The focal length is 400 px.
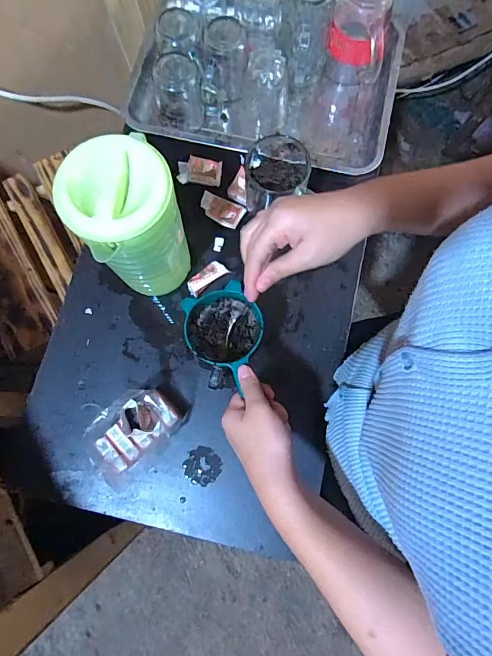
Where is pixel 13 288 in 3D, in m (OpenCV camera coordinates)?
(-0.396, -0.068, 0.675)

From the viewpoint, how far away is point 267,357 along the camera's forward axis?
1.762 ft

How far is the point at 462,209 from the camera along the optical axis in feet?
1.081

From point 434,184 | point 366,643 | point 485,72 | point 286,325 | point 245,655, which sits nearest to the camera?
point 366,643

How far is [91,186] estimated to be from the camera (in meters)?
0.370

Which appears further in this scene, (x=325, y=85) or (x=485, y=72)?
(x=485, y=72)

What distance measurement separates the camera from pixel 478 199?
32.4 cm

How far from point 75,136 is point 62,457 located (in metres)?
0.674

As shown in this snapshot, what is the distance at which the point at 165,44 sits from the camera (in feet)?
1.824

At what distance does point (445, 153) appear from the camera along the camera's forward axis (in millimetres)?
1443

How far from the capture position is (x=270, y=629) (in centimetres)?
113.1

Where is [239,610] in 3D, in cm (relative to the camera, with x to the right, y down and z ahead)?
(-1.8, 81.2, 114.1)

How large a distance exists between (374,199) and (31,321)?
584 millimetres

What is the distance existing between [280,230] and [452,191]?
0.480ft

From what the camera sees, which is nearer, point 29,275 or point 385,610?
point 385,610

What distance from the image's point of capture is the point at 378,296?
52.08 inches

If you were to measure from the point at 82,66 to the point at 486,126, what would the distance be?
4.538ft

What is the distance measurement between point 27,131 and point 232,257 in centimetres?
56.2

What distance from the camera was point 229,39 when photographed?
22.08 inches

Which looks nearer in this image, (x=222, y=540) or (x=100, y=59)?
(x=222, y=540)

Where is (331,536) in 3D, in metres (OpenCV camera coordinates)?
(0.068, 0.166, 0.315)

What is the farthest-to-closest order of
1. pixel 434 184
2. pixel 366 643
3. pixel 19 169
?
pixel 19 169 > pixel 434 184 > pixel 366 643

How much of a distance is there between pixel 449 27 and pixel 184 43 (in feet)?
3.830
